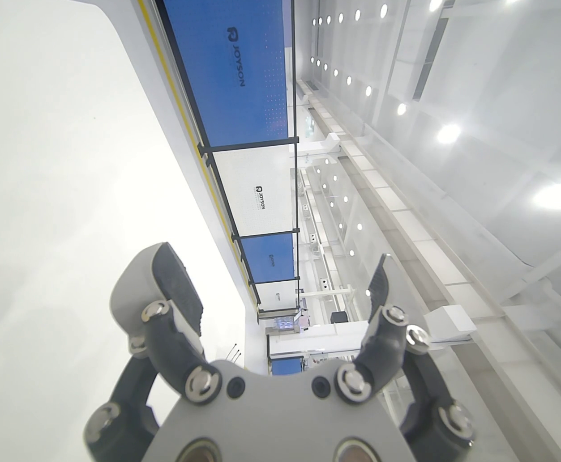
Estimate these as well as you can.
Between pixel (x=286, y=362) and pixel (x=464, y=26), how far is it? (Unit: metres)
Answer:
~6.14 metres
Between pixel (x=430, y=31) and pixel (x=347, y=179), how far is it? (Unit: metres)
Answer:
~2.99 metres
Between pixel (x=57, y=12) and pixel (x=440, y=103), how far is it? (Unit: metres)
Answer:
~4.60 metres
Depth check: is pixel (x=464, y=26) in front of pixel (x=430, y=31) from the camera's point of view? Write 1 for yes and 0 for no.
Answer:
1
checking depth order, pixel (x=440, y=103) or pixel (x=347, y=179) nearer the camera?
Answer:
Pixel (x=440, y=103), I think.
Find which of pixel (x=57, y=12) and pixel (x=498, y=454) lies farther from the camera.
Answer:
I'd go with pixel (x=498, y=454).
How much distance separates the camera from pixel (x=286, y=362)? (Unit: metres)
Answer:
It's 4.07 metres away.
